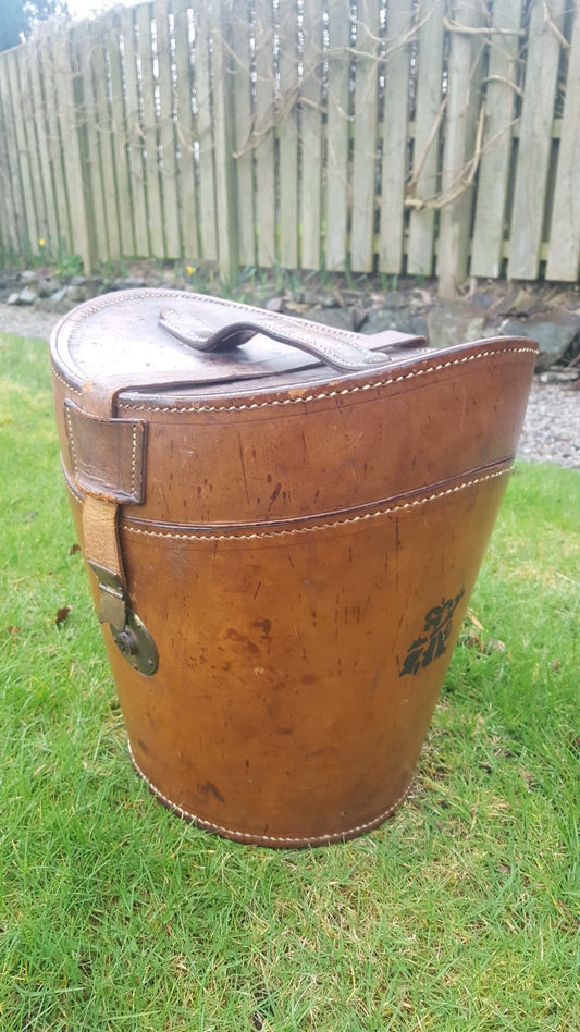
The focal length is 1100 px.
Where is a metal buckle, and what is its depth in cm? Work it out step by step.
Position in the image: (124, 623)
Endpoints: (95, 563), (150, 675)
Span in pixels = √((150 − 95)² + (675 − 563)²) = 125 px
True span ≈ 7.0 cm
Distance from the camera = focal length × true span ÷ span in pixels = 1100 × 7.0 ÷ 125 = 61.6 cm
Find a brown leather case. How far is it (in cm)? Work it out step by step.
Position in the image: (278, 543)
Endpoints: (260, 312), (304, 844)
Span in pixels = √((304 − 260)² + (844 − 312)²) = 534 px
True span ≈ 28.3 cm
Distance from the camera = focal length × true span ÷ span in pixels = 1100 × 28.3 ÷ 534 = 58.3 cm
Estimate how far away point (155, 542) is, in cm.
57.3
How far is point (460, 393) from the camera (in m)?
0.55
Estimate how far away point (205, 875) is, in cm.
62.4
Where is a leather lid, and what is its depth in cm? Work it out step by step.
Position in the image: (165, 355)
Endpoints: (51, 339), (423, 342)
Span in pixels = √((423 − 51)² + (342 − 339)²) = 372 px
True span ≈ 24.0 cm
Distance from the camera = focal length × true span ÷ span in pixels = 1100 × 24.0 ÷ 372 = 71.0 cm
